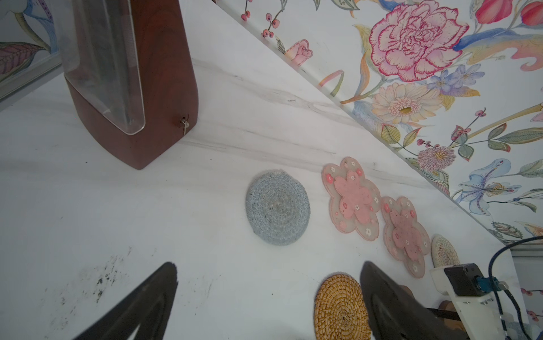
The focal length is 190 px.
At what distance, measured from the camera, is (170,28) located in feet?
0.465

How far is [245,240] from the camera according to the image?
0.257 m

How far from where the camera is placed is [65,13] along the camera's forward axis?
0.421 ft

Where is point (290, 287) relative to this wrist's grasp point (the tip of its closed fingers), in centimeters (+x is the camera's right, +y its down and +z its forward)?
(3.1, 10.6, 16.8)

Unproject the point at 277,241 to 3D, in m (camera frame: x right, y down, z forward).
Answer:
(0.012, 0.100, 0.271)

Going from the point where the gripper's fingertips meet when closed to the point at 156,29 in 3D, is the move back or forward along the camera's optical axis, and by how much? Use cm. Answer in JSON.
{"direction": "forward", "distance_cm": 3.8}

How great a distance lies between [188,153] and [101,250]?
13.2 cm

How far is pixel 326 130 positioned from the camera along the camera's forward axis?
40.6 centimetres

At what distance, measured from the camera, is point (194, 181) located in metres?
0.254

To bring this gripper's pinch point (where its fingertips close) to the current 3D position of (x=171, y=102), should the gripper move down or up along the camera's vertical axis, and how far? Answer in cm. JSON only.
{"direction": "up", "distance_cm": 11.1}

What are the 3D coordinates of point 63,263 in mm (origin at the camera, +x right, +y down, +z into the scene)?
(-192, 85, 178)

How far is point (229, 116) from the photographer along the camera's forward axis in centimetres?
31.1

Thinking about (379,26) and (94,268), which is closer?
(94,268)

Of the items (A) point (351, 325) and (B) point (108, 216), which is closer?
(B) point (108, 216)

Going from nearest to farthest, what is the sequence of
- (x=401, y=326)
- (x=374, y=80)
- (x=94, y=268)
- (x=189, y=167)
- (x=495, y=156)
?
1. (x=401, y=326)
2. (x=94, y=268)
3. (x=189, y=167)
4. (x=374, y=80)
5. (x=495, y=156)

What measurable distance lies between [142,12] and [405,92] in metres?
0.503

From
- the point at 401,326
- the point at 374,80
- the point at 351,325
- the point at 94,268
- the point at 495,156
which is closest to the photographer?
the point at 401,326

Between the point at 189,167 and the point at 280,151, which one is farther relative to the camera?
the point at 280,151

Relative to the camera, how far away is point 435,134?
476 mm

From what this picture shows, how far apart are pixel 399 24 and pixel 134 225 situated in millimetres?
512

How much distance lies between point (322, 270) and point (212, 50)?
1.278ft

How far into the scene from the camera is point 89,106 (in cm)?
17.9

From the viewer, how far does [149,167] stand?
23.6cm

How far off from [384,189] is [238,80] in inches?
14.93

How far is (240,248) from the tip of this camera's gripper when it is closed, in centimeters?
16.8

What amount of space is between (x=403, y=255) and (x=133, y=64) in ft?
1.617

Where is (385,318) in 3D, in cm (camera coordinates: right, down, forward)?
(4.9, 6.0, 7.9)
